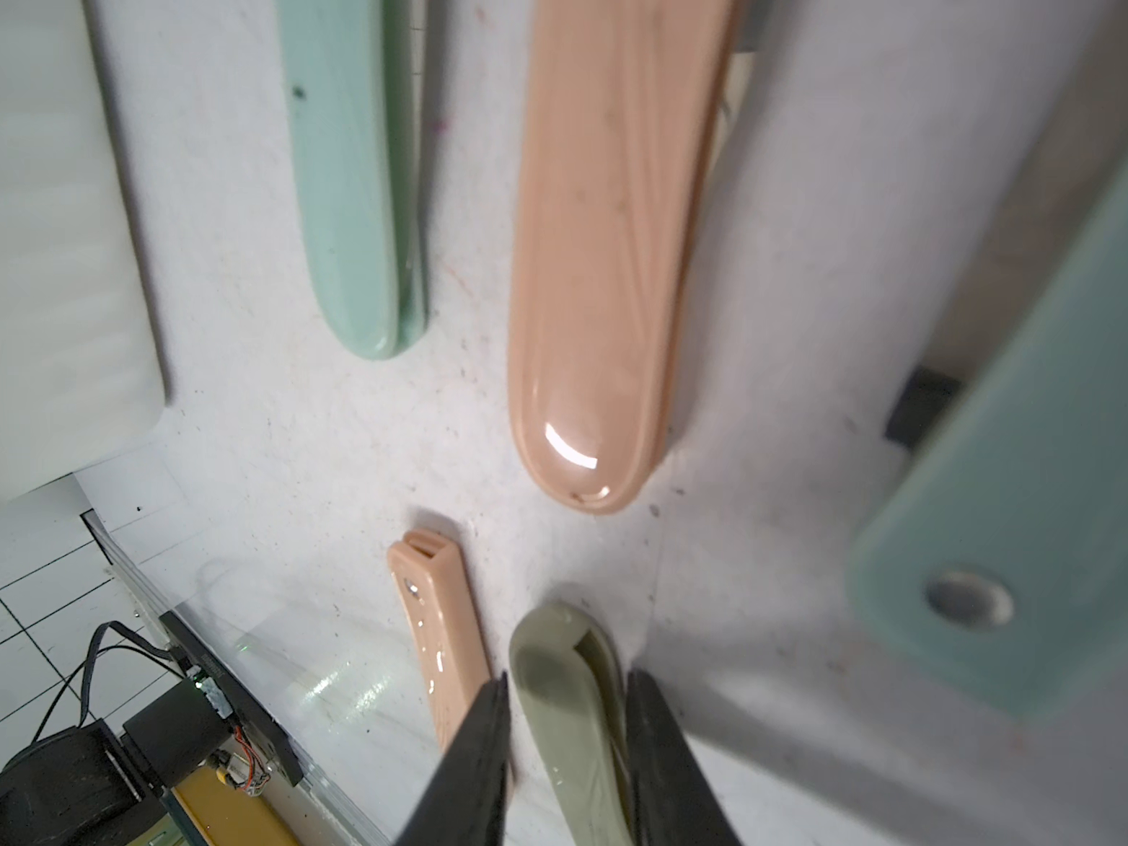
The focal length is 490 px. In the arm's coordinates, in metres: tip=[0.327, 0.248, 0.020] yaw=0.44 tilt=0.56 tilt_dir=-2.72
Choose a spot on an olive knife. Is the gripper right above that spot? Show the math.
Olive knife: pixel (550, 655)
Where the gripper would land: (567, 707)
Error right in the image ≈ -0.003 m
Error up in the image ≈ 0.012 m
Image right, in the arm's axes = (cos(yaw), sin(yaw)) = (cos(0.44), sin(0.44)) = (0.905, 0.426)
Image up, in the arm's axes = (-sin(yaw), cos(yaw)) = (-0.426, 0.905)
Move = error right * image right + error up * image up = -0.003 * (0.905, 0.426) + 0.012 * (-0.426, 0.905) = (-0.008, 0.010) m
Target = tip + move = (0.327, 0.248) + (-0.008, 0.010) = (0.319, 0.258) m
Length of the move = sqrt((-0.008)^2 + 0.010^2) = 0.013 m
Lined up (within 0.02 m)? 0.013 < 0.02, so yes
